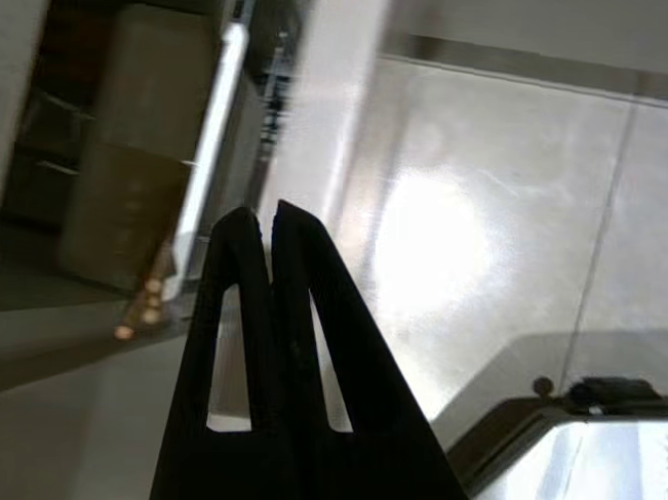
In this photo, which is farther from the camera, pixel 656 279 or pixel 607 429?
pixel 656 279

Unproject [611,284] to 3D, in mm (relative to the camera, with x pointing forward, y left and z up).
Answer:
(944, -353, -45)

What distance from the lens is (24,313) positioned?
25.5 centimetres

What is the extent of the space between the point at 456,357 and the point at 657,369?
0.812ft

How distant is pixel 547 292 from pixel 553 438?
0.32 metres

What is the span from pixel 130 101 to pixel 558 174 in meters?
0.66

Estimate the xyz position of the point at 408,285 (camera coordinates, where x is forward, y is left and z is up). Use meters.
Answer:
(0.956, -0.097, -0.049)

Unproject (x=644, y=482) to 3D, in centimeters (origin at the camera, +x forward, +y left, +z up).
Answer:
(64.7, -27.2, -20.8)

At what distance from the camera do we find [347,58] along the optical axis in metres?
0.19

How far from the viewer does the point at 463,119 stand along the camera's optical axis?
945mm

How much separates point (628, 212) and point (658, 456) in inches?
15.13

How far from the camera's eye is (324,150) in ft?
0.63

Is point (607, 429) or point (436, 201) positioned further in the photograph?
point (436, 201)

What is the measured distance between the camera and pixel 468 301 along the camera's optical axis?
94.9 cm

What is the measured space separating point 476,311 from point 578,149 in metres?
0.25

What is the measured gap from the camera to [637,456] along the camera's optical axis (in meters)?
0.65

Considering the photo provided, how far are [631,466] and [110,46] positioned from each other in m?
0.57

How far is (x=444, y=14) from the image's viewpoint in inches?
30.67

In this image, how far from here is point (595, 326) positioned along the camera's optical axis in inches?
37.24

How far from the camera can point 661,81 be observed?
0.90m

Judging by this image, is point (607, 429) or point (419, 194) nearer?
point (607, 429)
